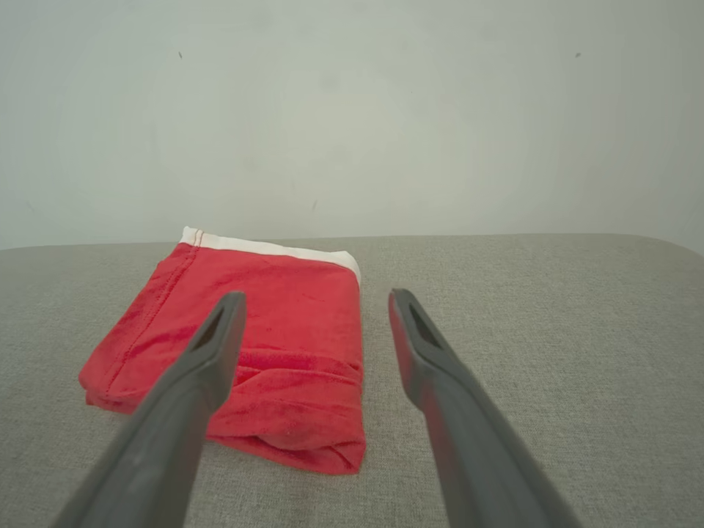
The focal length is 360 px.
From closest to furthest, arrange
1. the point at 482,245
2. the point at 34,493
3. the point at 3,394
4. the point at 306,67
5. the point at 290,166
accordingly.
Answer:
the point at 34,493 < the point at 3,394 < the point at 482,245 < the point at 306,67 < the point at 290,166

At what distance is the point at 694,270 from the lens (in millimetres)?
368

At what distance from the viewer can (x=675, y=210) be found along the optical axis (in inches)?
22.91

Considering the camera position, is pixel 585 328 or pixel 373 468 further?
pixel 585 328

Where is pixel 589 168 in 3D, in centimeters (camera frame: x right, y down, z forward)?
(36.3, -14.6, 57.1)

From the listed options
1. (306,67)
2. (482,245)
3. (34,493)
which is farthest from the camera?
(306,67)

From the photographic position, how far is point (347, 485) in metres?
0.18

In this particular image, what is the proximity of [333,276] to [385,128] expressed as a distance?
0.38 metres

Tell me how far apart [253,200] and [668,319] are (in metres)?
0.57

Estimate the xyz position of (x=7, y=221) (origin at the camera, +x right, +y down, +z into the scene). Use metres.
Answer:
(-0.719, -0.093, 0.691)

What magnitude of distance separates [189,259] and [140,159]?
18.41 inches

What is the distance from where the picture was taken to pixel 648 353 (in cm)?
25.5

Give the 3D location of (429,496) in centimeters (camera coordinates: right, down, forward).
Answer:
(3.9, 11.6, 17.1)

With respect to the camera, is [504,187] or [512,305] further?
[504,187]

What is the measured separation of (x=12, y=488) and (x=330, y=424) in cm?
19.3

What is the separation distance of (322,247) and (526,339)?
0.829 ft

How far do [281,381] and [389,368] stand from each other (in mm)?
86

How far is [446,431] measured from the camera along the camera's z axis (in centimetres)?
7.0

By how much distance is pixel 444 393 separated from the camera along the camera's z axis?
0.07 m

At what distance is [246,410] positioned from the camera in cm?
17.9

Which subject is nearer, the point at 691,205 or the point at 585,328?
the point at 585,328

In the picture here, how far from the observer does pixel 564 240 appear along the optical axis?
1.456 feet

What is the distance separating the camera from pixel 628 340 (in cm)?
26.7
